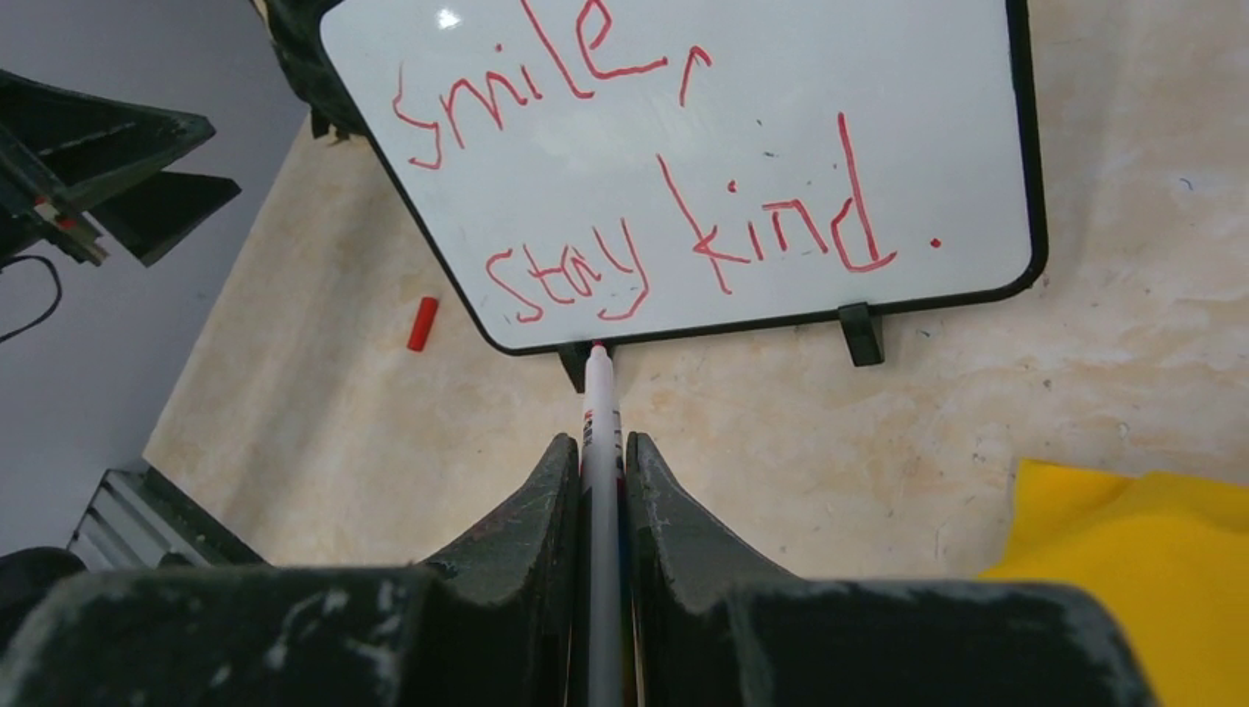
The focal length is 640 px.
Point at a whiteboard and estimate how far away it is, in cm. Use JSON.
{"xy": [884, 89], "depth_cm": 22.4}
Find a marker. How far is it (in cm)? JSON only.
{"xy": [597, 391], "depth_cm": 17.0}
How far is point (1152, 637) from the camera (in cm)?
17.1
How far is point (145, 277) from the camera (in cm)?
67.1
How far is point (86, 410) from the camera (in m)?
0.658
